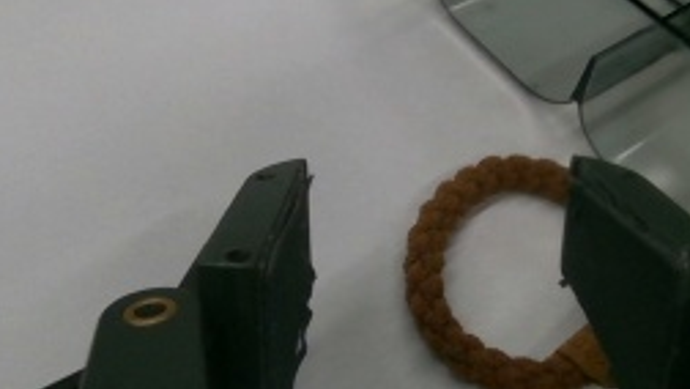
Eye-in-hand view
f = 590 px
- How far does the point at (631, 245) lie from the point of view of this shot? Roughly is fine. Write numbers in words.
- seven centimetres
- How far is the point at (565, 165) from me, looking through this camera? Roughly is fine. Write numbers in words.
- fourteen centimetres
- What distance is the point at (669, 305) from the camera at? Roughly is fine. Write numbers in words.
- seven centimetres
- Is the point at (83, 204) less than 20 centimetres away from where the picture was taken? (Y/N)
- Y
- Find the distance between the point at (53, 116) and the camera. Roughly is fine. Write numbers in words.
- fifteen centimetres
